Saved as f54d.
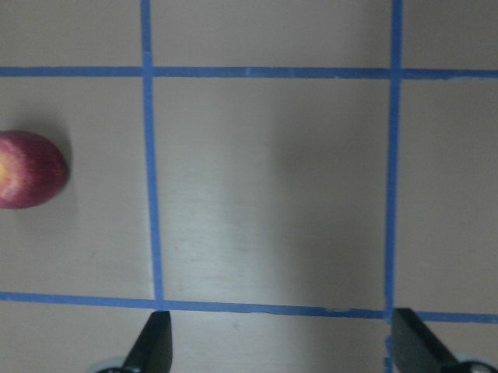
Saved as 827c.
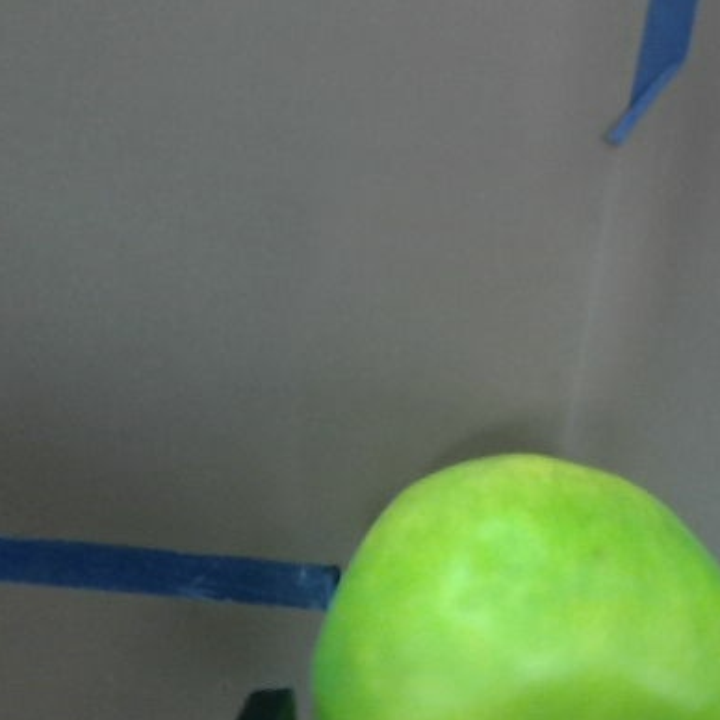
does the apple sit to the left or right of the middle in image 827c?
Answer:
Right
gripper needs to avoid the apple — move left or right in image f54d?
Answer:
Right
